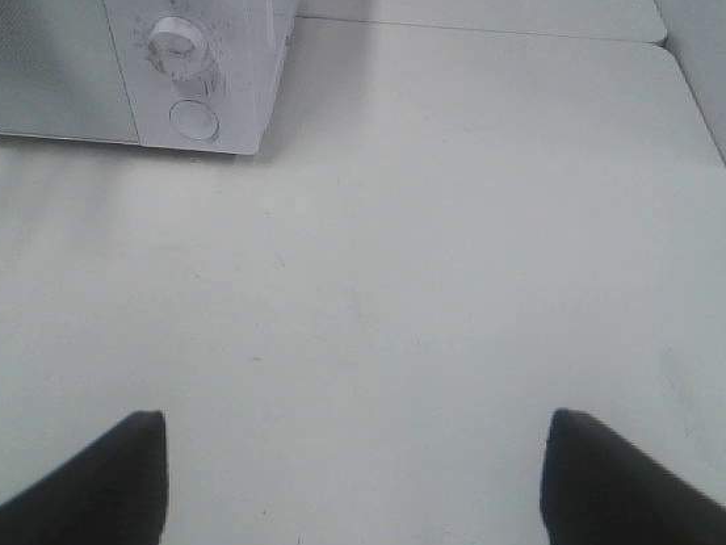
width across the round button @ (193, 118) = 35 millimeters
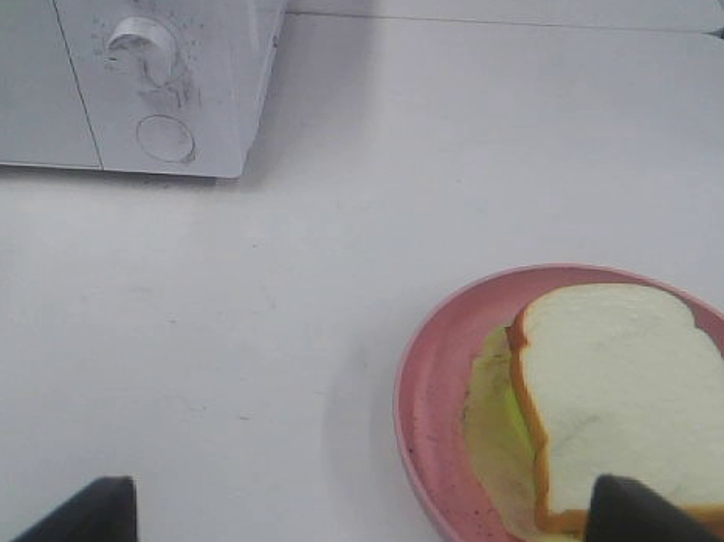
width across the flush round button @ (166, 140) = 36 millimeters
